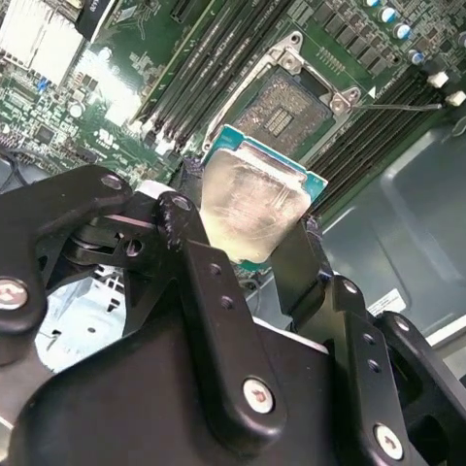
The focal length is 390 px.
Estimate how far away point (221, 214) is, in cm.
14.8
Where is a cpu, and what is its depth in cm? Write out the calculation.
Position in the image: (252, 208)
Opposite edges: (202, 175), (290, 226)
Size in pixels = √((290 − 202)² + (226 − 175)²) = 102 px
Real size ≈ 4.0 cm
Depth = focal length × real size / size in pixels = 390 × 4.0 / 102 = 15.3 cm
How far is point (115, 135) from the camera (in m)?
0.285
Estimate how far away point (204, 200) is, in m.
0.145
